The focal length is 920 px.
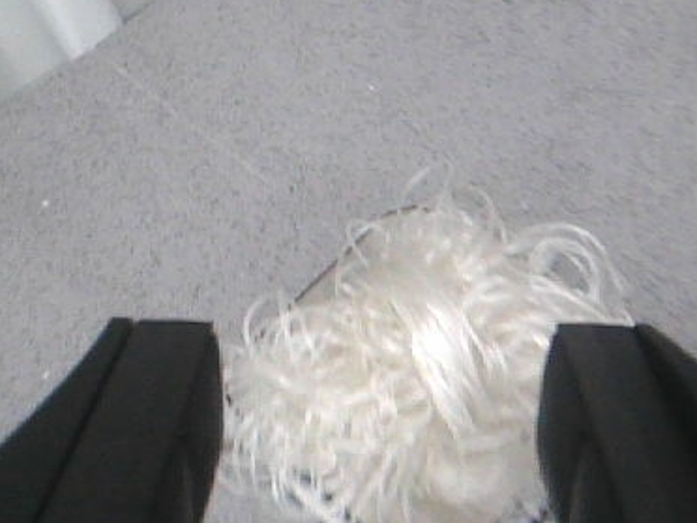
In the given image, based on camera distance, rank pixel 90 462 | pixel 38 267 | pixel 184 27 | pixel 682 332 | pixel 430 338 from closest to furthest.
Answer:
1. pixel 90 462
2. pixel 430 338
3. pixel 682 332
4. pixel 38 267
5. pixel 184 27

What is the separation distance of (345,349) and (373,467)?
5.2cm

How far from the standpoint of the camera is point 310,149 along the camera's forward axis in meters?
0.547

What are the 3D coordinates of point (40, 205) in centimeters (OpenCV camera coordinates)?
(-18.6, -3.5, 56.4)

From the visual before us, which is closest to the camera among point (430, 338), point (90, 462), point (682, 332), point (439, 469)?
point (90, 462)

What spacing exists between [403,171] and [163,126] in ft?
0.538

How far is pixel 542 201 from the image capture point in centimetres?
49.1

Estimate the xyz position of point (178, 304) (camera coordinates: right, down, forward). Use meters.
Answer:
(-0.091, 0.023, 0.501)

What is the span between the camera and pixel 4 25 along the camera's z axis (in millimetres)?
604

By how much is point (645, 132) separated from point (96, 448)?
1.519ft

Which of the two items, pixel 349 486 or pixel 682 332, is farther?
pixel 682 332

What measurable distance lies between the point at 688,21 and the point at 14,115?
0.438 m

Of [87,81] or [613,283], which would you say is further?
[87,81]

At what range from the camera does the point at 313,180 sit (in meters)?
0.532

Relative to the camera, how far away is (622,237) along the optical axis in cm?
46.8

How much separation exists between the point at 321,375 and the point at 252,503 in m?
0.094

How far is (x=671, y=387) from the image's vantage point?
9.8cm

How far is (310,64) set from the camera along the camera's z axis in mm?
590

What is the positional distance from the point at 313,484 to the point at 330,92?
0.271m

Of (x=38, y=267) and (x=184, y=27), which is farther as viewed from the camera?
(x=184, y=27)

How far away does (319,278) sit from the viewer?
1.607 ft

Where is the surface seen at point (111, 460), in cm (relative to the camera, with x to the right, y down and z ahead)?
(-2.2, 1.8, 8.9)

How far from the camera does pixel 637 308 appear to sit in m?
0.445
